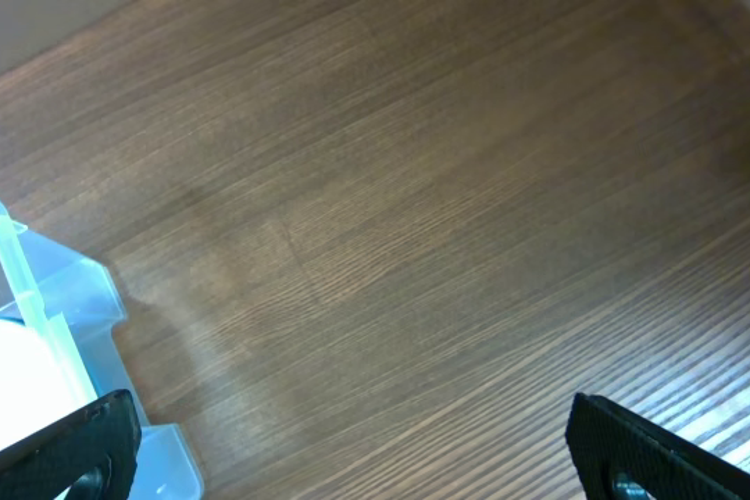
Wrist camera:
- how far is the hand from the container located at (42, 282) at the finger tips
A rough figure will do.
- ~29cm
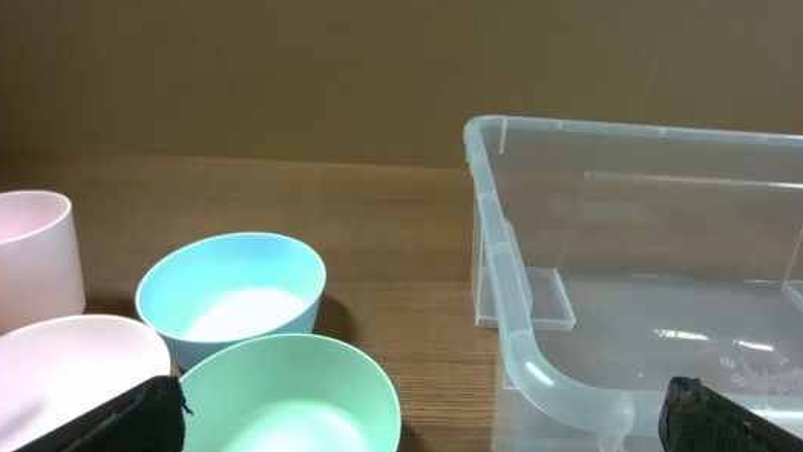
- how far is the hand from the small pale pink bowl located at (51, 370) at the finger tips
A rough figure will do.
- ~29cm
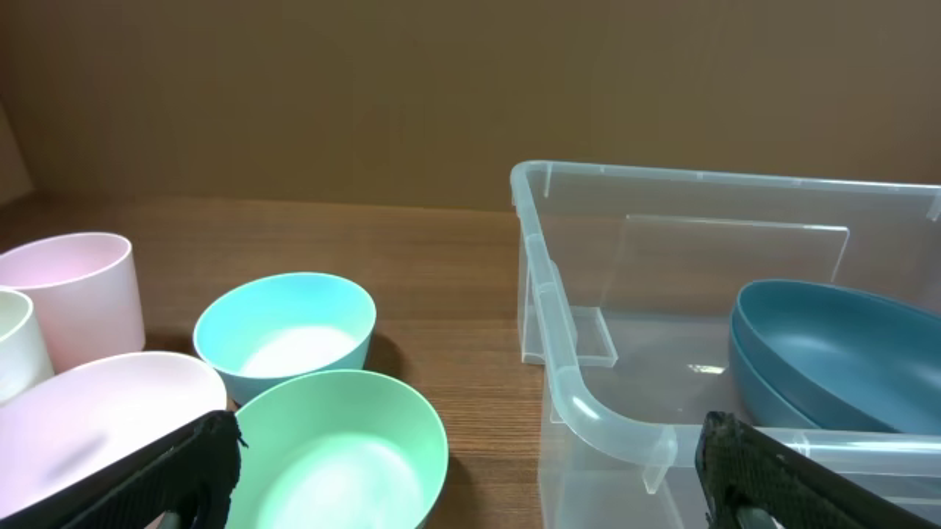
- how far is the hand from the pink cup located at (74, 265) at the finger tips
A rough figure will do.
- ~38cm
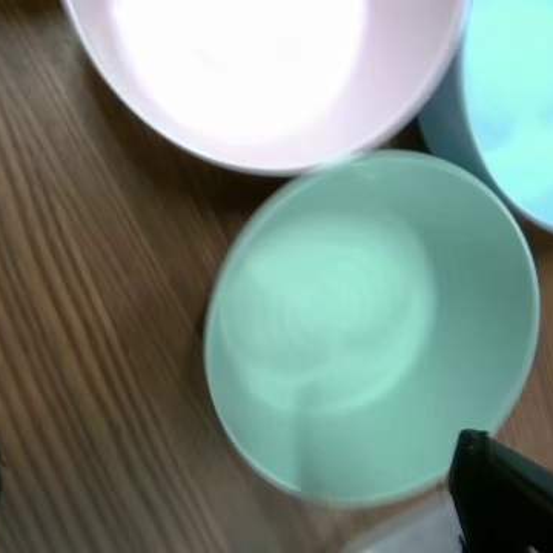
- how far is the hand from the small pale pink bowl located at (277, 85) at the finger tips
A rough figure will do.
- ~14cm
